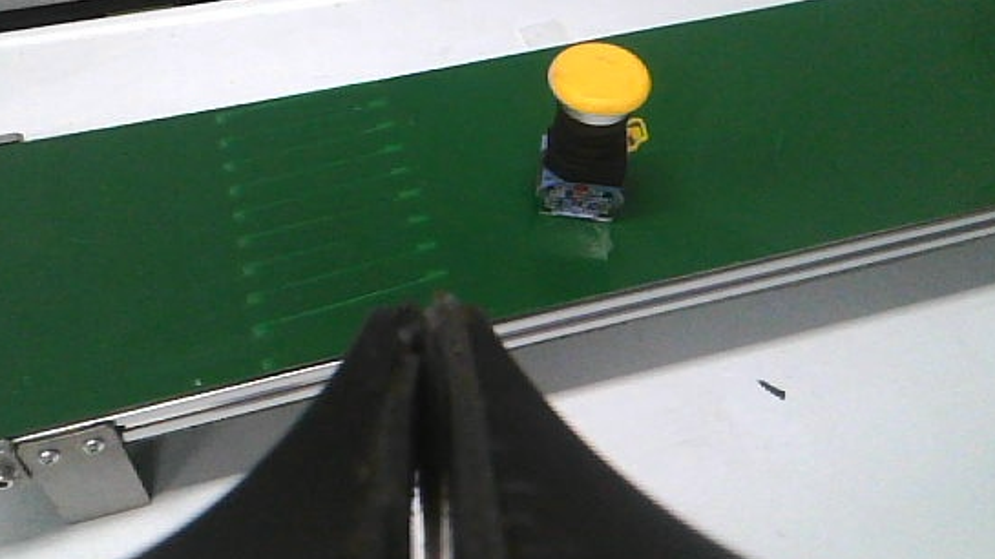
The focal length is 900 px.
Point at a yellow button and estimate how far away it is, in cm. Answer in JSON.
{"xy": [596, 77], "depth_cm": 34.4}
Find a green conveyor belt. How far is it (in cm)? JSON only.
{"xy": [28, 287], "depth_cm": 36.0}
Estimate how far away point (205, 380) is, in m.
0.333
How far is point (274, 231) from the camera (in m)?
0.381
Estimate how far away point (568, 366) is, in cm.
42.1
